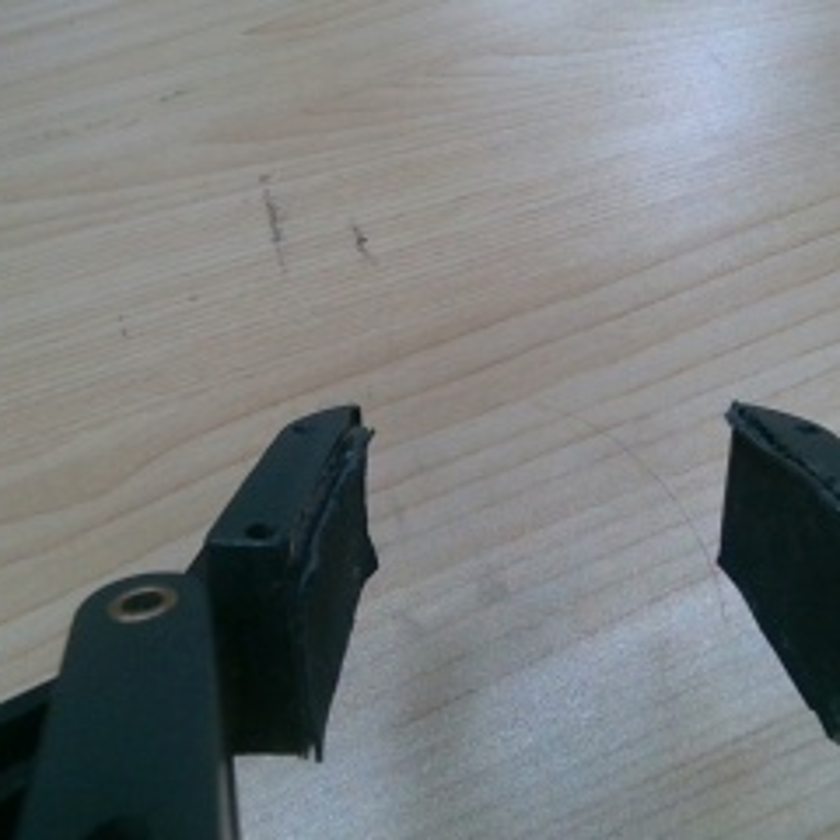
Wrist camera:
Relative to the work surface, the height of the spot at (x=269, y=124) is 0.0 cm.
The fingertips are 3.8 cm off the work surface.
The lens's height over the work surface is 13.8 cm.
